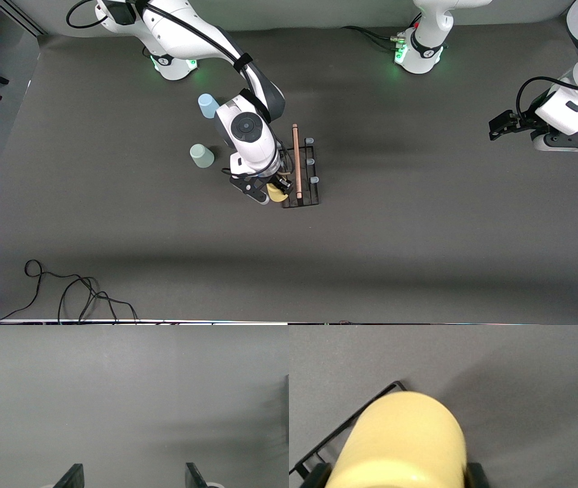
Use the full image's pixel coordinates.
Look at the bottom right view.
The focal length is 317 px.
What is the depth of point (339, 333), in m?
0.29
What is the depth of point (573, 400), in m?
0.27
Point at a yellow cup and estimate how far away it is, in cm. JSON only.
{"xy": [395, 483], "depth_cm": 11.5}
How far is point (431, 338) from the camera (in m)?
0.28
